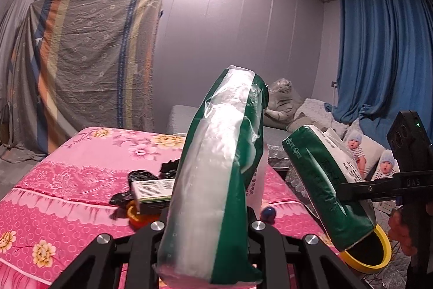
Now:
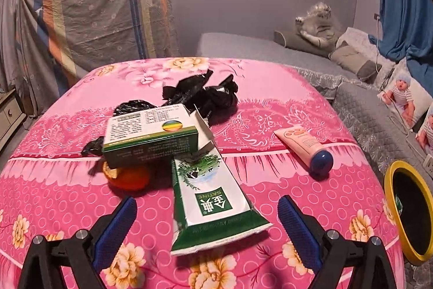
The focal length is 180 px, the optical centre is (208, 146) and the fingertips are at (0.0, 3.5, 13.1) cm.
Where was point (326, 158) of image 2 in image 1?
[271, 212]
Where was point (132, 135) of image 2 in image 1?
[156, 195]
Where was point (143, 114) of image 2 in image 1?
[157, 183]
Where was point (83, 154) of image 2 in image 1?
[111, 203]
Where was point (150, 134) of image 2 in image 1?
[167, 196]
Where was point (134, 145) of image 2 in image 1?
[160, 201]
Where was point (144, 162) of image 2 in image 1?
[162, 212]
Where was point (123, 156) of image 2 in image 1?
[151, 207]
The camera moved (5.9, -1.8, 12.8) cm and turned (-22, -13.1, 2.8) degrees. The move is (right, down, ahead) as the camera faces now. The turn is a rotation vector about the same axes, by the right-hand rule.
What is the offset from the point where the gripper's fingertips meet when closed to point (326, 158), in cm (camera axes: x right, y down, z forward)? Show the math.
In image 1: (271, 212)
Lens distortion: too large to triangulate
Depth by eye ~ 18.4 cm
Right of the camera ~ 14.4 cm
Down from the camera ~ 1.6 cm
From the fingertips = (right, down, depth) - fingertips = (14.4, 1.6, 18.4) - (0.0, 3.5, 13.1) = (14.4, -1.9, 5.3) cm
Would the fingertips close on that exact spot? no
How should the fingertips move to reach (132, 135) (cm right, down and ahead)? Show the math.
In image 1: (156, 195)
Lens distortion: small
Without the rotation = (156, 195) rotated by (22, 13.1, -2.8) degrees = (200, 125)
Disparity in x = 200 - 132 = 68 px
Pixels from centre = 200 - 208 = -8 px
Depth = (focal length * move right - pixels from centre * move ahead) / disparity = (180 * 5.9 - (-8) * 12.8) / 68 = (1062 - (-102.4)) / 68 = 1164.4 / 68 = 17.1 cm
Right of the camera ~ -7.7 cm
Down from the camera ~ -1.1 cm
From the fingertips = (right, down, depth) - fingertips = (-7.7, -1.1, 17.1) - (0.0, 3.5, 13.1) = (-7.7, -4.6, 4.0) cm
Would the fingertips close on that exact spot? no
